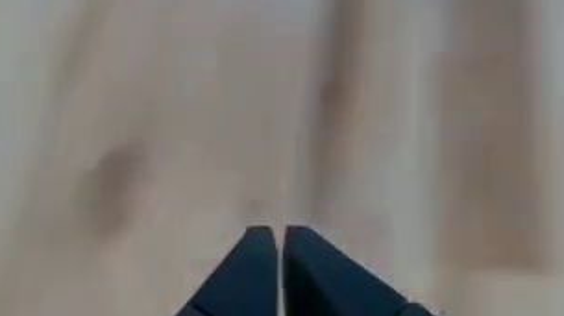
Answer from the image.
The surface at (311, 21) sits 24.4cm from the camera.
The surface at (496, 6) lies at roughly 25.4cm from the camera.
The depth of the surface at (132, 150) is 21.3cm.
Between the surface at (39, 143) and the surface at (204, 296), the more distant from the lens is the surface at (39, 143).
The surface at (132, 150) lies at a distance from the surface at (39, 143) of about 3.4cm.
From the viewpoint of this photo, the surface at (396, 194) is 21.5cm away.
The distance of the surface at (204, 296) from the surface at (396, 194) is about 14.8cm.
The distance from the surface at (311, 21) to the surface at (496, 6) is 7.7cm.
